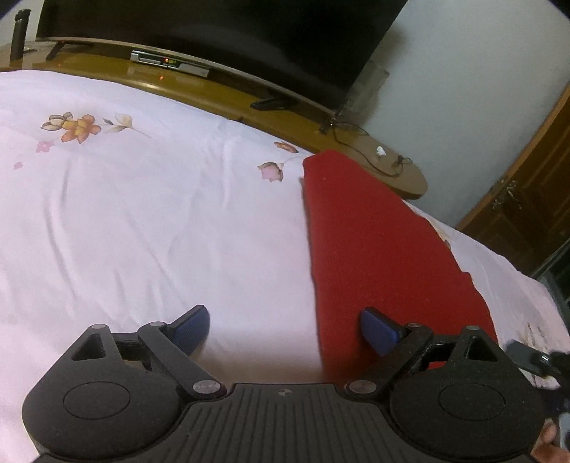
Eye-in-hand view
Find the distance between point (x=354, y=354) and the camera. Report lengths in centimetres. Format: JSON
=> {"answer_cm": 15.0}
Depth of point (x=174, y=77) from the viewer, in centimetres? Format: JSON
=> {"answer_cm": 60.7}
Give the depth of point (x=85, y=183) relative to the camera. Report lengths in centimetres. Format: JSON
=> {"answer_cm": 15.9}
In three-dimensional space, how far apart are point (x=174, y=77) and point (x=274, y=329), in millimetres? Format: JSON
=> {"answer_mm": 753}
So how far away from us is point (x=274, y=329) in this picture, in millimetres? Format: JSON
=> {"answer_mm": 163}
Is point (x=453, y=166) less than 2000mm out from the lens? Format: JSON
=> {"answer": true}
